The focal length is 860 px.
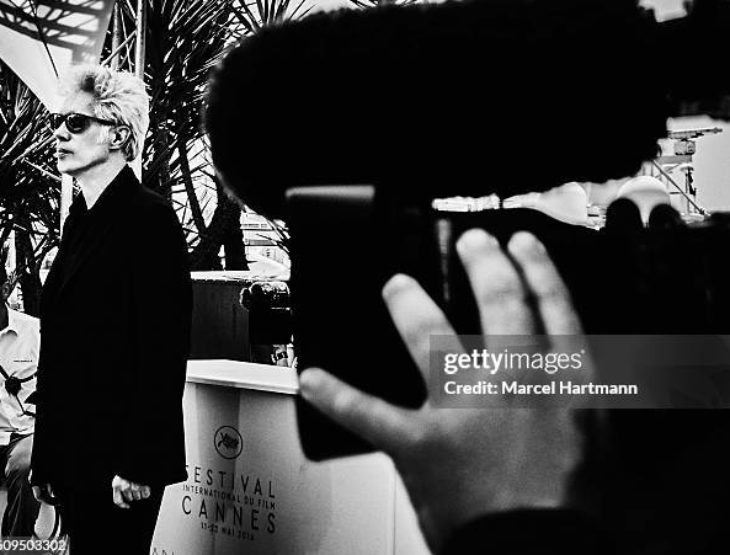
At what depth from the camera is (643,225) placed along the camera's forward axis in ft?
4.01

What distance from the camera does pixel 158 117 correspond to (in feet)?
12.7

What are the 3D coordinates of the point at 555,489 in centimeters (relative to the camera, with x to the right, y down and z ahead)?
(27, 29, 120)

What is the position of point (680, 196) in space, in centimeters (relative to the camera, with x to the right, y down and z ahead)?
(45, -12, 122)

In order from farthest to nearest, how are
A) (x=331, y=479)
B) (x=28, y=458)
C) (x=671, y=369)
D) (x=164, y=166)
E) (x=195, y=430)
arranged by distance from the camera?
(x=164, y=166), (x=28, y=458), (x=195, y=430), (x=331, y=479), (x=671, y=369)

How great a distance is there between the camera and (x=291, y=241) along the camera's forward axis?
1437 millimetres

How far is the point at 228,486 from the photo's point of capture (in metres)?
2.29

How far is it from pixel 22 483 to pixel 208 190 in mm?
1182

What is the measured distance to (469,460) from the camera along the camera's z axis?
3.94 feet

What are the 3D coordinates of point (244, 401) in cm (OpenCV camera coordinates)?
(-32, 33, 226)

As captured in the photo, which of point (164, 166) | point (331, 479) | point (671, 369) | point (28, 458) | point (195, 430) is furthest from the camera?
point (164, 166)

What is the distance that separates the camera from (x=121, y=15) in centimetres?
371

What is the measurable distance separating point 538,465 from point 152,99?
3134 mm

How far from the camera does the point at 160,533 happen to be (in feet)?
8.03

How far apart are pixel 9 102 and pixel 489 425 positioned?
384cm

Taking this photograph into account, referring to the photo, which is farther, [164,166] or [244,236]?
[164,166]

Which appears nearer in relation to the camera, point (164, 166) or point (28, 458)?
point (28, 458)

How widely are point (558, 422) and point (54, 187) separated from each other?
3.78m

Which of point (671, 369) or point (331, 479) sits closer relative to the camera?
point (671, 369)

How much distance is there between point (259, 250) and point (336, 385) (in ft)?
4.87

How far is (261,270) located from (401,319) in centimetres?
185

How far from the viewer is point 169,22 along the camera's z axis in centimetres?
397

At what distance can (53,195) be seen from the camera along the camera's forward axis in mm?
4470
